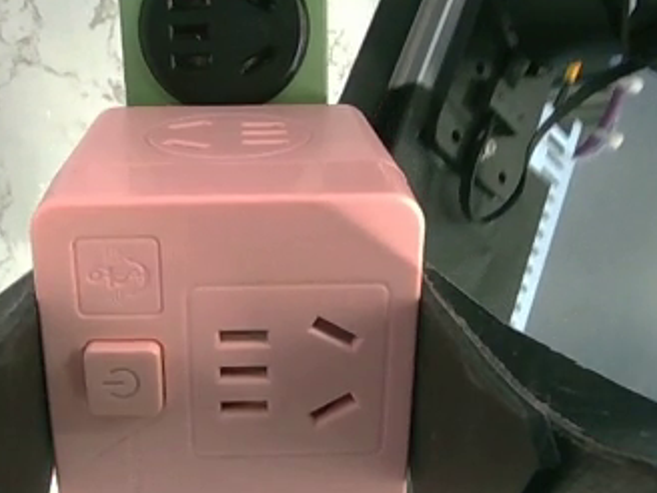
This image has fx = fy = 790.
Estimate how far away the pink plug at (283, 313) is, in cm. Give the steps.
Actual size: about 5.7 cm
Endpoints: (41, 313), (415, 313)
Size in the image = 415 - 41 = 374 px
Depth = focal length * actual size / size in the image = 790 * 5.7 / 374 = 12.0 cm
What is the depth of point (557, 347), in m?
0.433
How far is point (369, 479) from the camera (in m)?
0.126
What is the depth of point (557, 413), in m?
0.077
